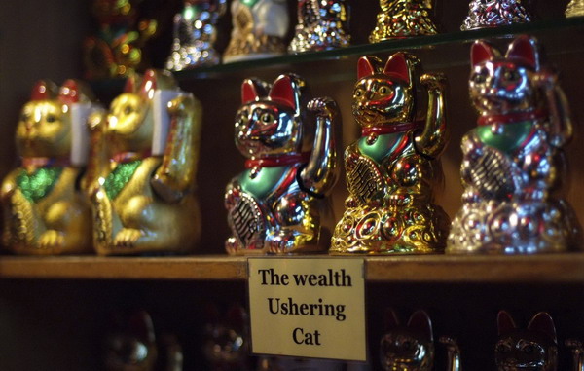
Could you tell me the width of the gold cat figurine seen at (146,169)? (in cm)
8.6 centimeters
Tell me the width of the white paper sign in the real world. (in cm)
8.3 centimeters
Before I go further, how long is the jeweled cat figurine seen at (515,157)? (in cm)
14.5 centimeters
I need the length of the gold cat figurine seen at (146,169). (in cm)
14.9 centimeters
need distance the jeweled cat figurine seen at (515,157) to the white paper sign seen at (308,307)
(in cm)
17.9 centimeters
